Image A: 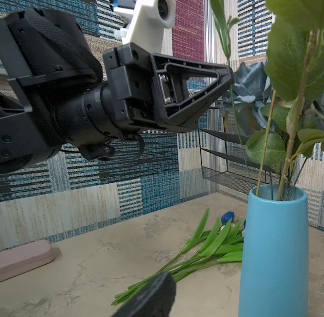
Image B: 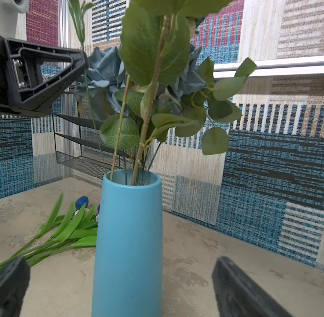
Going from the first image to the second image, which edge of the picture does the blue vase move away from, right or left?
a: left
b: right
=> b
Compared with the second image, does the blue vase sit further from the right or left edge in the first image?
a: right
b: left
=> b
